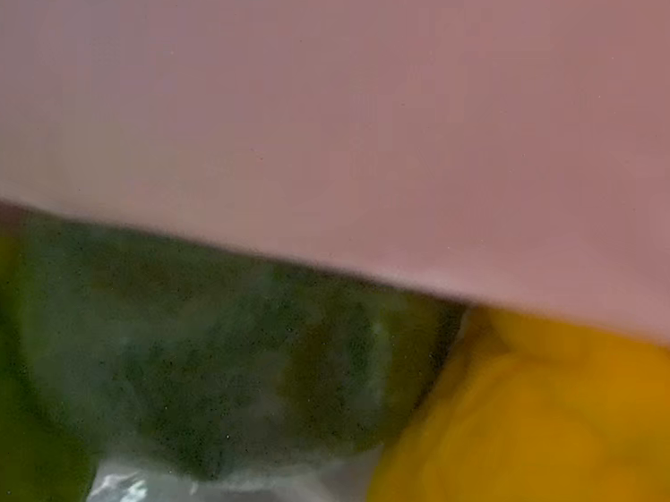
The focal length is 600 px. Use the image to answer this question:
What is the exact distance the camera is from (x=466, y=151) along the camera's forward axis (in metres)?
0.125

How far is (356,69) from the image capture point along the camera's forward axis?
129 millimetres

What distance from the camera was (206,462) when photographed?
0.108 metres

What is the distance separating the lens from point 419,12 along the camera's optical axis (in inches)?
4.96

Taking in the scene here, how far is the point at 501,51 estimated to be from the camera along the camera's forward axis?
0.403ft

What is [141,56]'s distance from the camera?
138 mm

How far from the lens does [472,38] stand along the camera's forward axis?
12.4 centimetres

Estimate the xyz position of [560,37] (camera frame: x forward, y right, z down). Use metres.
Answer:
(0.120, 0.048, -0.043)

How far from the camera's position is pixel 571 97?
4.74 inches

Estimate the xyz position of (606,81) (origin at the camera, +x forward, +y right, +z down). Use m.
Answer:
(0.119, 0.058, -0.034)

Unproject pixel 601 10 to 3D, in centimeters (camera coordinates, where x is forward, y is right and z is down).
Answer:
(11.8, 5.7, -4.9)

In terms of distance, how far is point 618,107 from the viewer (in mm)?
118
